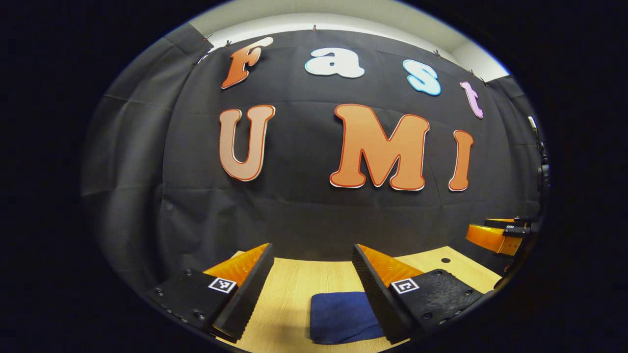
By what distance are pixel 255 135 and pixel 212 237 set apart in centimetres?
55.0

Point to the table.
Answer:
(287, 299)

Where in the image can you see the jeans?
[340,316]

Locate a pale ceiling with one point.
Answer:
[327, 5]

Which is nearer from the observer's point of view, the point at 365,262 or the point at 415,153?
the point at 365,262

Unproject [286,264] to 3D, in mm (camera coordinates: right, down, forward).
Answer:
(-118, 427, 572)

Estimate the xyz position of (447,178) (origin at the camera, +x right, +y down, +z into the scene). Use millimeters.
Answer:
(541, 3, 455)

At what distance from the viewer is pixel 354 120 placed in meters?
0.475

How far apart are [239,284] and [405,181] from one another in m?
0.558

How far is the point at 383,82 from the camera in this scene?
1.482 ft

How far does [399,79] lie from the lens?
1.437 ft

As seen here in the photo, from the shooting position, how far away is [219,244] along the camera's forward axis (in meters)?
0.564

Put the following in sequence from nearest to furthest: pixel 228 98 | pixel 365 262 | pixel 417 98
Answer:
pixel 365 262
pixel 417 98
pixel 228 98

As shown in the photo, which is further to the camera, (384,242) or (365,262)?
(384,242)

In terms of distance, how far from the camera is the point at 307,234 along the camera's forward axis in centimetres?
57.7

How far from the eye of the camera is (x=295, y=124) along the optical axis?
50.7 centimetres

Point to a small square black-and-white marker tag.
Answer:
(222, 284)

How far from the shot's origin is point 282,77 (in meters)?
0.492

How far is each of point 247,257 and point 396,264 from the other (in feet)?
0.398

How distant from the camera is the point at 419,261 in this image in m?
0.462

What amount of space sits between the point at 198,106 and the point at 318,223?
31.81 inches
